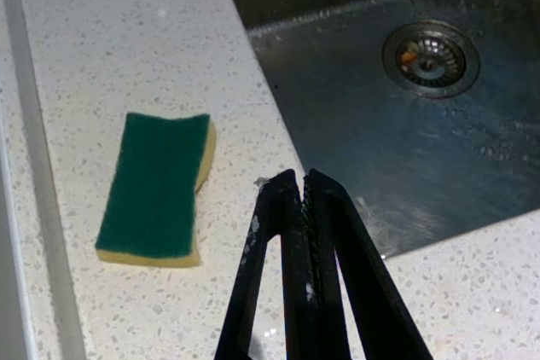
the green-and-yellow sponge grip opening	5.9 centimeters
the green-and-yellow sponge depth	36.8 centimeters
